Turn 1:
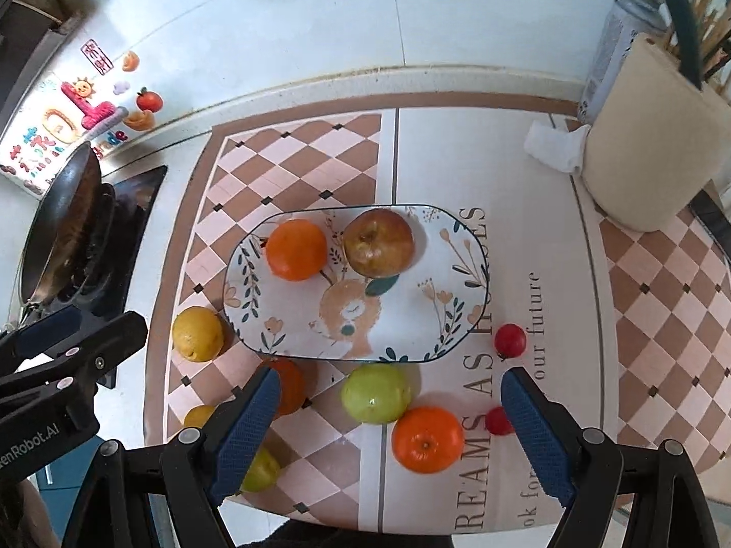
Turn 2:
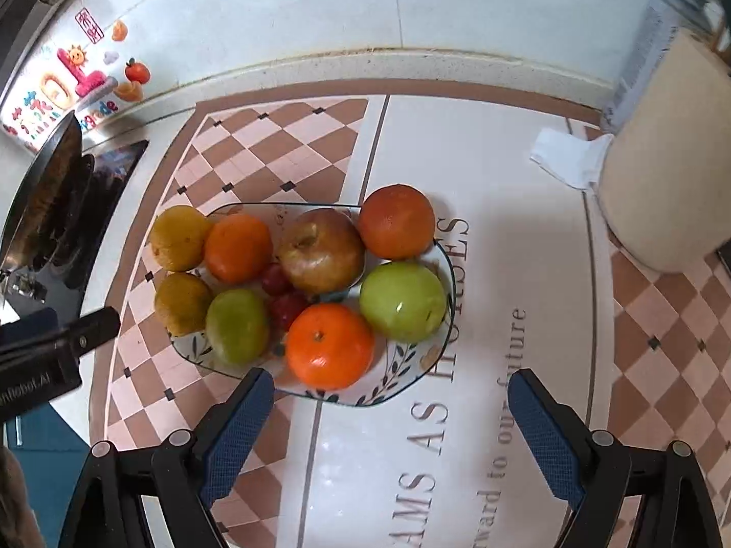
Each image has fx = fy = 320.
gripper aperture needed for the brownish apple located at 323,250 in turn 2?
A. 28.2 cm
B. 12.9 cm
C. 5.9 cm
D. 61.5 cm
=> C
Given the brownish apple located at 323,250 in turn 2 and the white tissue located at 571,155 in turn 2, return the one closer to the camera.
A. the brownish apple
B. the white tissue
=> A
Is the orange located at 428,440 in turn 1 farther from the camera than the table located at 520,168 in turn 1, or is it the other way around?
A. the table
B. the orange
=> A
